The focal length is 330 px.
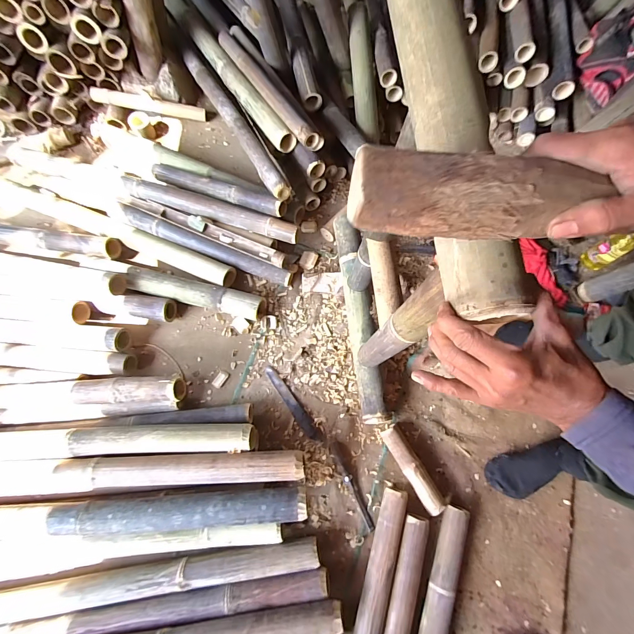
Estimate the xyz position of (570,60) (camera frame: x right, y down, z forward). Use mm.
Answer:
(796, -806, 1026)

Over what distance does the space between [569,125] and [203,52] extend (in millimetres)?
1338

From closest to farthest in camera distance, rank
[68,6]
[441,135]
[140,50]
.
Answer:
1. [441,135]
2. [68,6]
3. [140,50]

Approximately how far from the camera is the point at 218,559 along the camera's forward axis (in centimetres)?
78.4

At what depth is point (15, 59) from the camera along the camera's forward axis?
1.095 m

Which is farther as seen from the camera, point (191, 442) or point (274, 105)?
point (274, 105)

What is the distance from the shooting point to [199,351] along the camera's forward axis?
40.12 inches

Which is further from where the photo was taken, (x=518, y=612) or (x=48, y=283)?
(x=48, y=283)

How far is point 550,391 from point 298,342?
0.778 metres

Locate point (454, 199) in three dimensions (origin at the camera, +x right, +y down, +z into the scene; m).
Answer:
(0.104, -0.089, 0.247)

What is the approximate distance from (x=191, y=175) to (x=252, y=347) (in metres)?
0.624

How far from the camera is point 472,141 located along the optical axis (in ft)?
1.069

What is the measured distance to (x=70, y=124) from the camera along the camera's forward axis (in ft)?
4.216

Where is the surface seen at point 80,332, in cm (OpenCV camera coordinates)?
(-71.8, 4.8, 99.0)

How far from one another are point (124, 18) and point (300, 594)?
174.2 centimetres

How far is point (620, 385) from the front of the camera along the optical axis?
93.4 centimetres

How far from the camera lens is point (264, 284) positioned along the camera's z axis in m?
1.086

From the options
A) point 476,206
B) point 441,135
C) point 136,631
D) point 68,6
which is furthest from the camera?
point 68,6

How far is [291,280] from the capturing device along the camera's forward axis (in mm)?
1076

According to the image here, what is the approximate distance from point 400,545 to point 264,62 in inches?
58.62

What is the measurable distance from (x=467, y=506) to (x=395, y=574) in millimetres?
248

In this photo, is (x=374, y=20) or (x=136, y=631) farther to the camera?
(x=374, y=20)

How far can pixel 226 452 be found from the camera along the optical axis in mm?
820
